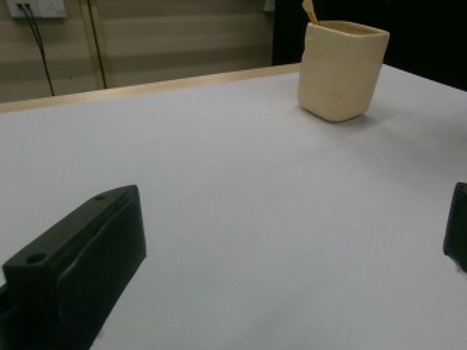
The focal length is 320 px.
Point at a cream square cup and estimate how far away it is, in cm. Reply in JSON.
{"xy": [345, 48], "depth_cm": 35.8}
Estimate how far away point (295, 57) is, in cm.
141.7
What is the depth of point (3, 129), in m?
0.33
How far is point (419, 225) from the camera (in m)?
0.26
